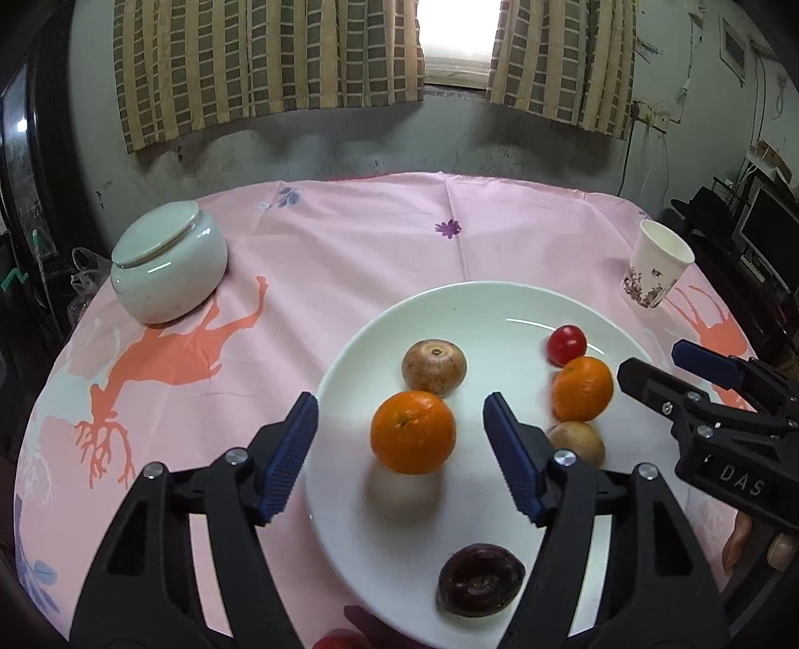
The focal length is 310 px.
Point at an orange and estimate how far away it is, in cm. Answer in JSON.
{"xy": [412, 424], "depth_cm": 14.5}
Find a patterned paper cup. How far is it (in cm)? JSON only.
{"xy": [653, 262], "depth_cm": 21.8}
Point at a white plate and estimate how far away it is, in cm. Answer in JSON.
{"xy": [387, 530], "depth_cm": 13.6}
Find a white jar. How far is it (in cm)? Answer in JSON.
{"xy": [170, 257], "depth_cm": 21.3}
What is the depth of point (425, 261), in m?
0.295
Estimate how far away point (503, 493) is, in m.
0.151
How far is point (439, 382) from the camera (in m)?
0.175
